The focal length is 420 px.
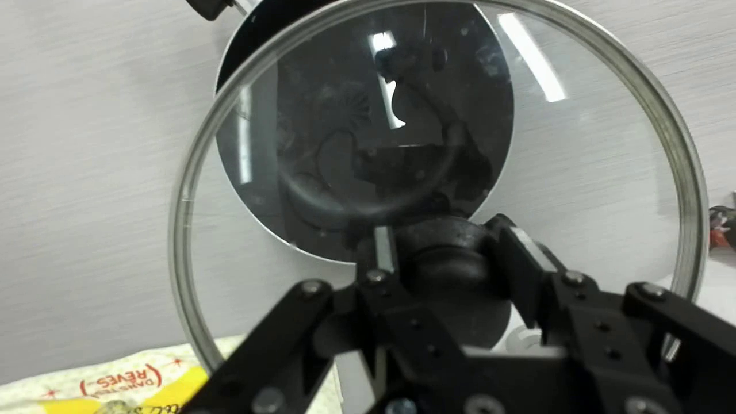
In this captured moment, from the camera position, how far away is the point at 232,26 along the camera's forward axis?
421mm

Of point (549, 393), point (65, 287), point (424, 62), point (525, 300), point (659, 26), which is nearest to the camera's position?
point (549, 393)

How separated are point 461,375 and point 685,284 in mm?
177

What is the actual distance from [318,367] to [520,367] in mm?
54

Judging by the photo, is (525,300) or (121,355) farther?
(121,355)

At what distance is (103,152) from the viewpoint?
45.5 centimetres

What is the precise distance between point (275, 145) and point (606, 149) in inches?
15.30

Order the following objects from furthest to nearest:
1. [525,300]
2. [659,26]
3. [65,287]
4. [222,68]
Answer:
[65,287] > [659,26] > [222,68] > [525,300]

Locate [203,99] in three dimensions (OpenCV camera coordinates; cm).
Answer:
(-17.2, -11.4, 44.0)

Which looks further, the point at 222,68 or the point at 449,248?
the point at 222,68

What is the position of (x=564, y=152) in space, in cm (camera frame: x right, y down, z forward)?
(21.2, -6.1, 45.7)

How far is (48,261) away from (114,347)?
0.418ft

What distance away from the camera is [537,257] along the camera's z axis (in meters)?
0.142

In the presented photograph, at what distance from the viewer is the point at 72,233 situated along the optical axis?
47.9 cm

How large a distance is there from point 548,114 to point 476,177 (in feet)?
0.895

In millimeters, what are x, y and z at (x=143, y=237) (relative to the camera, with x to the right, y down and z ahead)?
(-257, 33, 481)

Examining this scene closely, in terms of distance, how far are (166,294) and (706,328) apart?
1.697 feet

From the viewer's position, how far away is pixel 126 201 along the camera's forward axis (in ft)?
1.540

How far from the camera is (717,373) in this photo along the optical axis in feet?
0.324

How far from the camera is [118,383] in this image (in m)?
0.530

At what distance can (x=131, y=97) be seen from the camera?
43.9cm

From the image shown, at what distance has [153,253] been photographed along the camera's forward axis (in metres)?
0.486

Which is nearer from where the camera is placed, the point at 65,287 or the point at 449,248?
the point at 449,248
